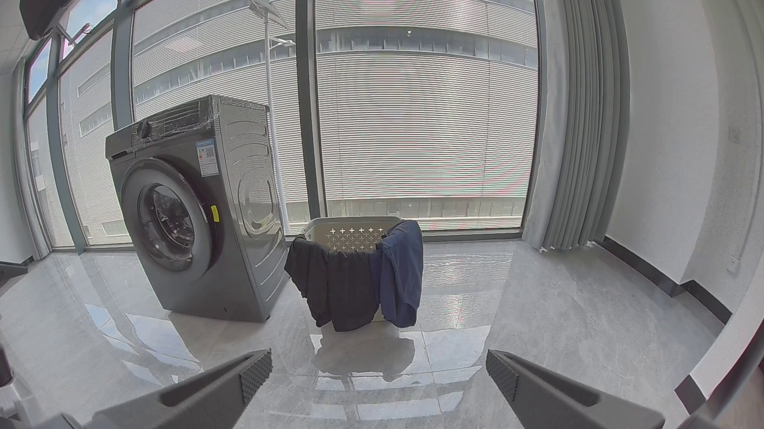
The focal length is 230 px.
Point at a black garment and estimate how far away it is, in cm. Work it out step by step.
Location: (335, 280)
Edge pixels: (290, 277), (377, 298)
Size in pixels = √((377 − 290)² + (298 − 277)²) = 89 px
Actual size ≈ 29.6 cm
Distance from the camera = focal length × actual size / size in pixels = 230 × 29.6 / 89 = 76.5 cm
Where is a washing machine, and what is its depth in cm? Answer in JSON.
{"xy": [193, 170], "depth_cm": 58.4}
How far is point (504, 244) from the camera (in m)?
1.446
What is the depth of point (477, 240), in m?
1.511
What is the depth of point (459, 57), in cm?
110.9
